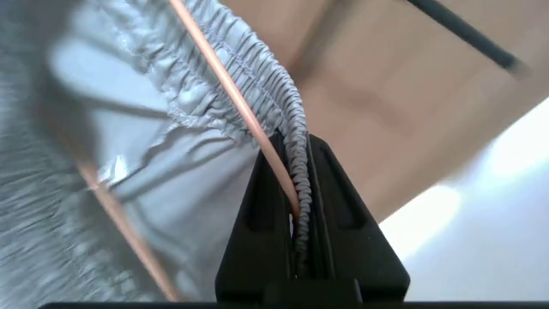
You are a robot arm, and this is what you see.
The estimated depth of the surface at column 299, row 77 from the camera is 0.750 m.
